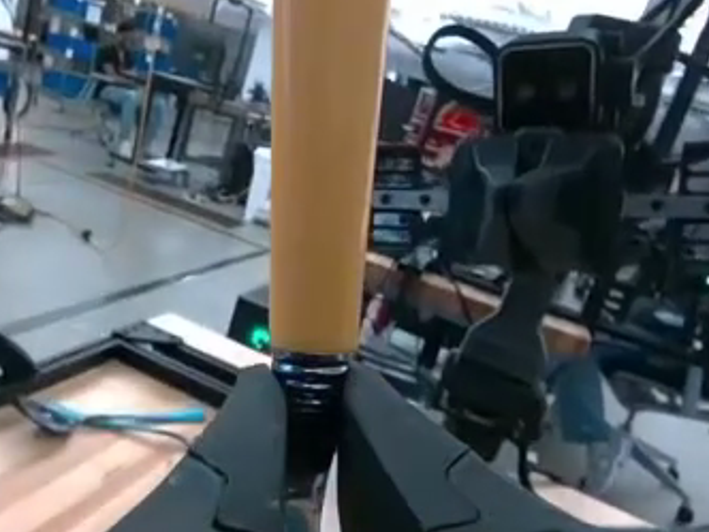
> How do the spot at 84,73 and the orange-handled utensil at 332,116 compare, which is closer to the camera?
orange-handled utensil at 332,116
> How do the spot at 479,148 and the spot at 248,319 compare, which is closer to the camera?
spot at 479,148
> How do the spot at 539,400 and the spot at 692,178 compare, which is closer to the camera?
spot at 692,178
> How do the spot at 564,127 and the spot at 541,176 compare, which is closer to the camera?
spot at 541,176
> Can you measure the orange-handled utensil at 332,116 to the spot at 541,176 (m)? Digits only.
0.221
